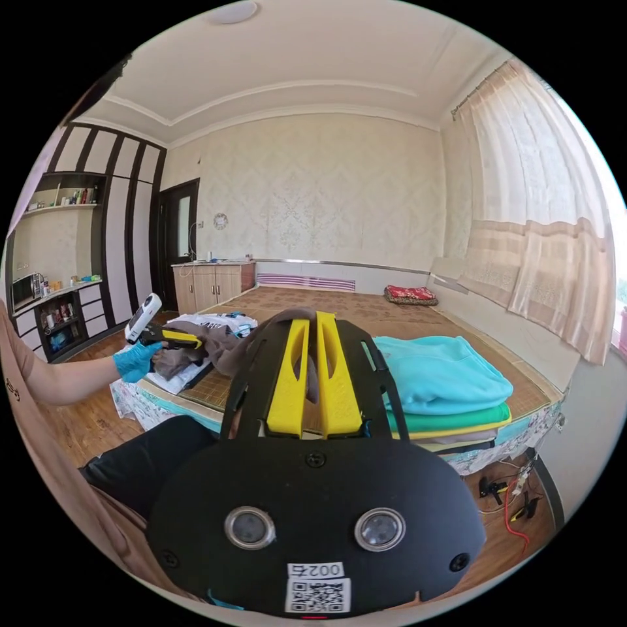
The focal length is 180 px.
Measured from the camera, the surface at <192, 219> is 8.5 feet away.
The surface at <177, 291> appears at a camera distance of 8.0 feet.
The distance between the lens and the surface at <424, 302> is 6.8 feet.
